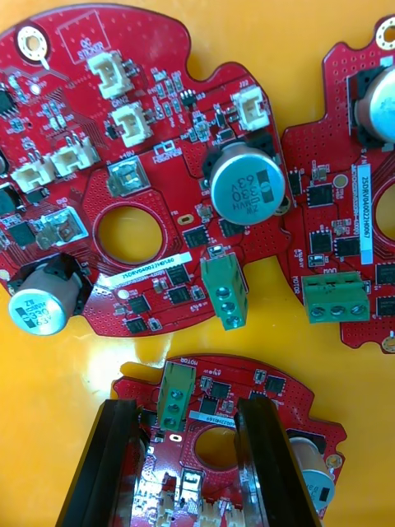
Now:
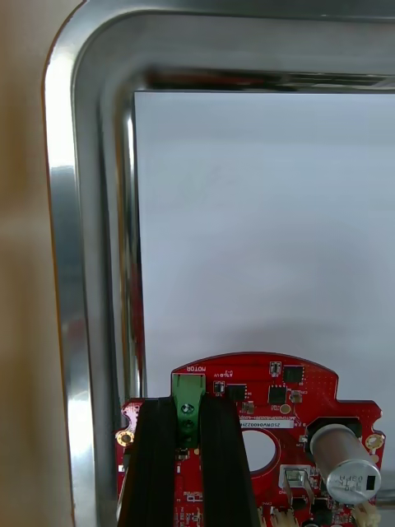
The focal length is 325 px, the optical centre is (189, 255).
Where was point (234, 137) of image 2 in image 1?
out of view
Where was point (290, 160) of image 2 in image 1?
out of view
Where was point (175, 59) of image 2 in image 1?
out of view
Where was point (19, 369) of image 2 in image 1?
out of view
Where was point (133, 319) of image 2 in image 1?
out of view
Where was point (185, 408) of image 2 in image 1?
moved
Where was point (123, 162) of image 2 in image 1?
out of view
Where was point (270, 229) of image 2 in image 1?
out of view
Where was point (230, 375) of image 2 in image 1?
moved
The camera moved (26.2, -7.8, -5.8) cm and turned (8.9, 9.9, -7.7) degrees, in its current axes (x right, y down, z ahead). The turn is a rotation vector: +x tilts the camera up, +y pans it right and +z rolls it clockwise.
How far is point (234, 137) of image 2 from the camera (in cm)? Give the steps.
In image 1: out of view, so can't triangulate
Estimated depth ≈ 14.4 cm
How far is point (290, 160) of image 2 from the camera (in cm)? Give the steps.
In image 1: out of view, so can't triangulate
Estimated depth ≈ 14.8 cm
